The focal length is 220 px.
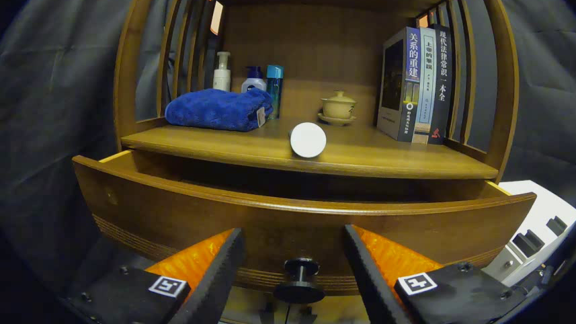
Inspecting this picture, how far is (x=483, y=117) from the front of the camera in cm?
61.2

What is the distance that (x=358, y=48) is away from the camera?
1.851 feet

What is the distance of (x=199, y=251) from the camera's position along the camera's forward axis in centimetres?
11.6

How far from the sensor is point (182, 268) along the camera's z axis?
3.74 inches

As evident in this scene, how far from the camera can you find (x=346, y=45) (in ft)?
1.861

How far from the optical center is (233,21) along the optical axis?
578mm

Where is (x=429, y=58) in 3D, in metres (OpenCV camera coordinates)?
(0.294, -0.241, 0.339)

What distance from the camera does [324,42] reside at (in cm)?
57.5

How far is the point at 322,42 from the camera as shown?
0.576m

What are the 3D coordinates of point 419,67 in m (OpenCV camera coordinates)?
(0.270, -0.217, 0.353)

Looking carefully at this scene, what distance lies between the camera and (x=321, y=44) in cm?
57.9
